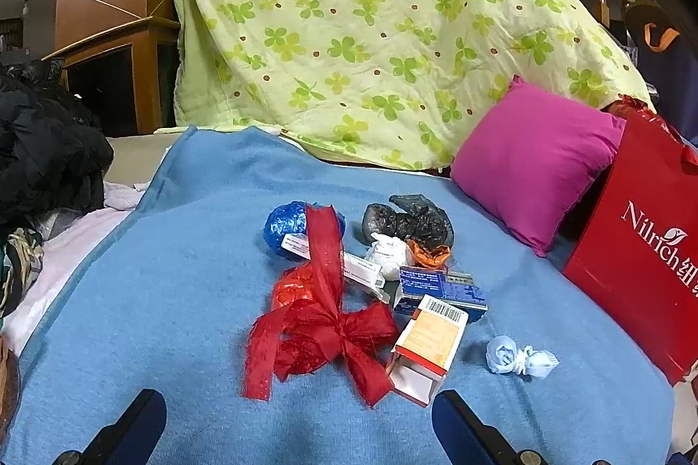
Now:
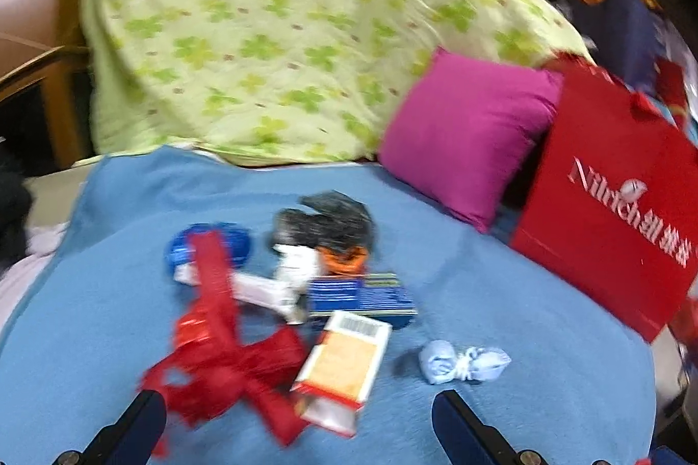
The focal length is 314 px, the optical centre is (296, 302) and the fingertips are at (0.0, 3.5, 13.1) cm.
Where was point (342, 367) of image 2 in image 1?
[431, 340]
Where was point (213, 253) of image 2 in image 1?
[327, 226]
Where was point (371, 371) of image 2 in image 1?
[454, 349]
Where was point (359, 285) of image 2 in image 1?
[441, 278]
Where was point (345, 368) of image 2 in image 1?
[434, 341]
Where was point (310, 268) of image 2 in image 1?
[400, 257]
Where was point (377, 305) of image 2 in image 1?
[456, 297]
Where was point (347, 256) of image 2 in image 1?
[433, 252]
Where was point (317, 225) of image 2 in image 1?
[404, 222]
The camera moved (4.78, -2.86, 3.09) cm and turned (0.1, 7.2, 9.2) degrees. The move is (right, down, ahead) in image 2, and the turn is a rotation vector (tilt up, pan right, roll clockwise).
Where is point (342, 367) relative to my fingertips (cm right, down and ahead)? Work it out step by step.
In image 1: (431, 340)
Lens distortion: too large to triangulate
Estimated depth ≈ 20.6 cm
Right of the camera ≈ 3.1 cm
Down from the camera ≈ 4.4 cm
Offset = (right, down, depth) − fingertips = (3.1, 4.4, 20.6) − (0.0, 3.5, 13.1) = (3.1, 0.9, 7.5) cm
Would closing now pinch that exact spot? no
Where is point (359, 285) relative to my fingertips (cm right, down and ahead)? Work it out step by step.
In image 1: (441, 278)
Lens distortion: too large to triangulate
Estimated depth ≈ 28.0 cm
Right of the camera = (x − centre x) × depth / focal length = (359 − 296) × 28.0 / 314 = 5.6 cm
Down from the camera = (y − centre y) × depth / focal length = (285 − 302) × 28.0 / 314 = -1.5 cm
Offset = (right, down, depth) − fingertips = (5.6, -1.5, 28.0) − (0.0, 3.5, 13.1) = (5.6, -5.0, 14.9) cm
Would closing now pinch that exact spot? no
